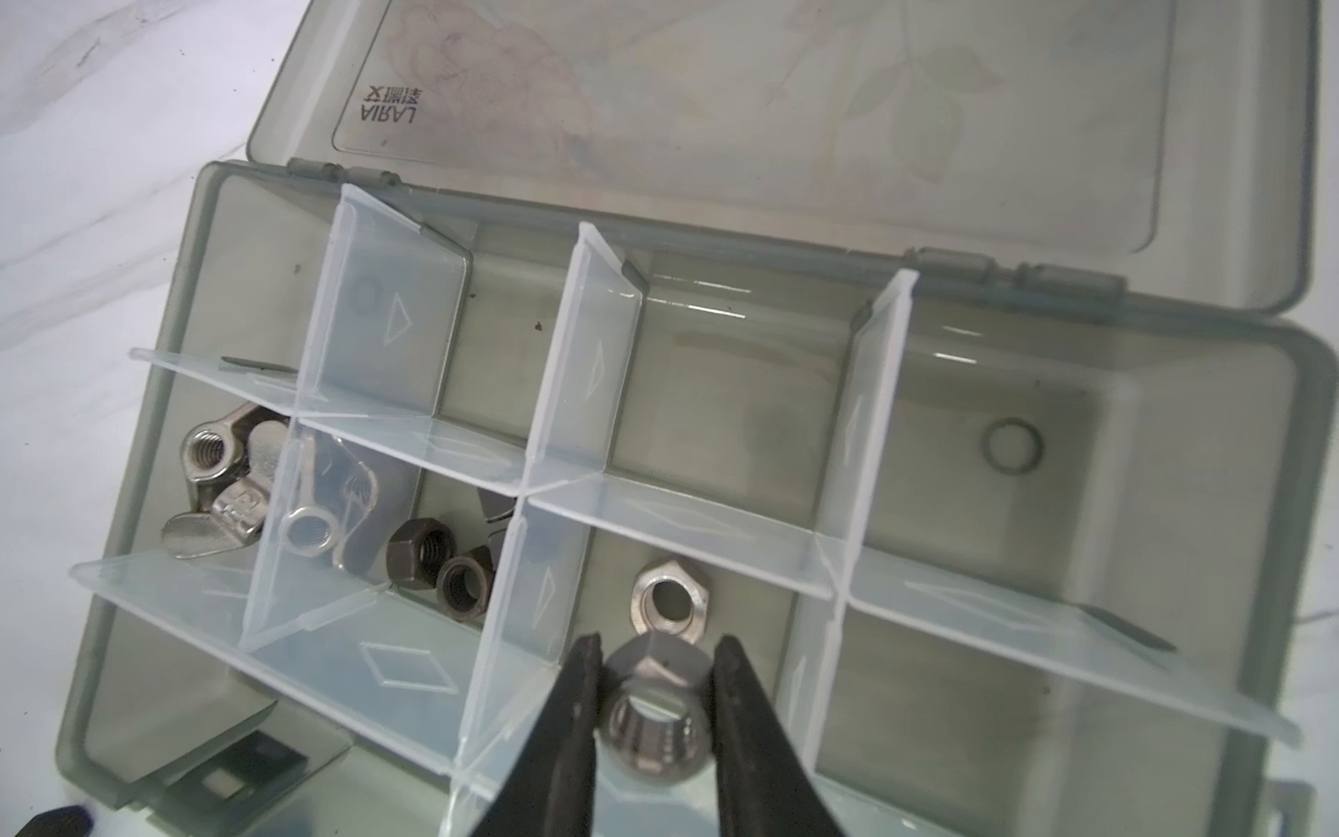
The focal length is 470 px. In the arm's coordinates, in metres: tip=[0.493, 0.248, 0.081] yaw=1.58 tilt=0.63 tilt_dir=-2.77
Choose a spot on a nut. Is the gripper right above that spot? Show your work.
Nut: at (671, 594)
Where the gripper would land: (647, 662)
Gap right in the picture ≈ -0.007 m (measured in the arm's xy plane; from this camera angle, the point appears right of the landing spot)
Gap up in the picture ≈ -0.004 m
Picture right, in the arm's axes = (cos(yaw), sin(yaw)) = (cos(1.58), sin(1.58)) = (-0.009, 1.000)
Picture up, in the arm's axes = (-sin(yaw), cos(yaw)) = (-1.000, -0.009)
Move = gap right * picture right + gap up * picture up = -0.007 * (-0.009, 1.000) + (-0.004) * (-1.000, -0.009) = (0.004, -0.007) m
New position = tip + move = (0.493, 0.248) + (0.004, -0.007) = (0.497, 0.241) m
Distance to move = sqrt(0.004^2 + (-0.007)^2) = 0.008 m
Lined up (within 0.02 m)? 0.008 < 0.02, so yes
